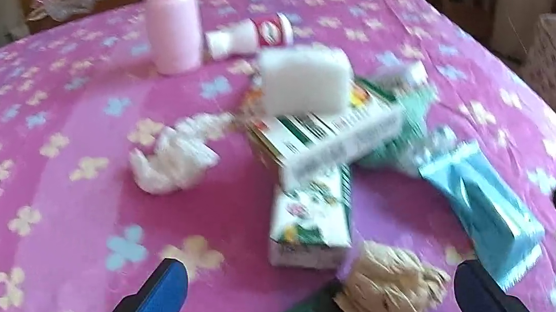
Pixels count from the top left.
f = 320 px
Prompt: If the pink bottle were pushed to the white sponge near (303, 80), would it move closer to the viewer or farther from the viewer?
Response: closer

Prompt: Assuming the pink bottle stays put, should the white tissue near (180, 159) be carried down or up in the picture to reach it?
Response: up

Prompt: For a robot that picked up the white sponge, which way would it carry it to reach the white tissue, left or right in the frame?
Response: left

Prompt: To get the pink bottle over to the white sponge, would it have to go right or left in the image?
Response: right

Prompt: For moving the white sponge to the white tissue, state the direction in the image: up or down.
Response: down

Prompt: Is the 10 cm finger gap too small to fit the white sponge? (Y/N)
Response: N

